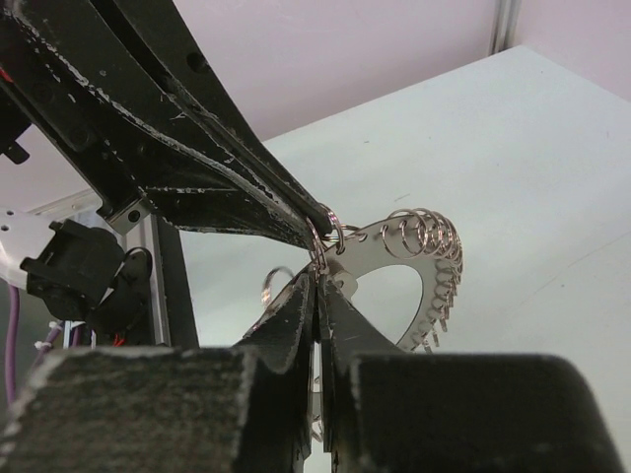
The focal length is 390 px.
Operator: Is point (342, 62) nearer than 50 cm to the camera or not? Write 1 for yes and 0 for no.
Robot: 0
Operator: Point (64, 173) is how far from the camera?
Robot: 66.1 cm
Operator: How much further from the lens than point (298, 446) is point (273, 41)?
Robot: 55.7 cm
Operator: Tell me the distance from the viewpoint to point (334, 241).
Robot: 16.3 cm
Operator: Of point (209, 409) and point (214, 212), is the latter farther from the camera? Write 1 for yes and 0 for no.
Robot: 1
Operator: how far between point (64, 173) and point (209, 409)
Robot: 77.5 cm
Operator: Point (273, 41) is how far from point (334, 241)?
Robot: 57.1 cm
Operator: Can you estimate how far point (342, 62) is from point (298, 446)?
Robot: 71.8 cm
